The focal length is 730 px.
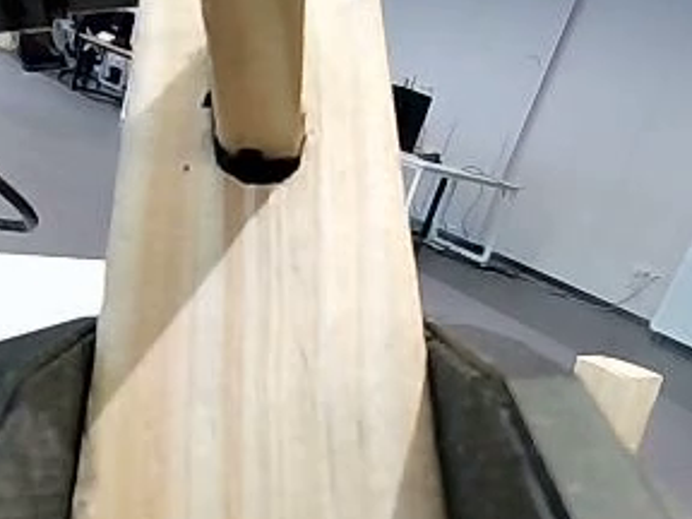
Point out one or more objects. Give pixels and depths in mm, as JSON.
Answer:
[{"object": "wooden leg", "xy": [258, 368], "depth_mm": 84}]

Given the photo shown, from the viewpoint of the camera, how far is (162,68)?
0.339 feet

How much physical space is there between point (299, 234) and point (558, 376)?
0.036 metres

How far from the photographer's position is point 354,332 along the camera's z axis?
8.8cm

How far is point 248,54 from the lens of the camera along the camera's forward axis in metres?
0.084

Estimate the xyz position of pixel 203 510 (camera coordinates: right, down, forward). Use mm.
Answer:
(-15, 27, 76)

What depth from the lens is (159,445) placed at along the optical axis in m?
0.079

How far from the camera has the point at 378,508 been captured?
0.078 m

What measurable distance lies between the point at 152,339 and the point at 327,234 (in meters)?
0.026

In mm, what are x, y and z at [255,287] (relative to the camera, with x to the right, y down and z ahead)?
(-11, 3, 89)

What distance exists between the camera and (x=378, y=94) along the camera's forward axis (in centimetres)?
10.7

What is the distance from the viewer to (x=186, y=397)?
82 millimetres

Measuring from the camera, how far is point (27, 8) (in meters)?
0.165
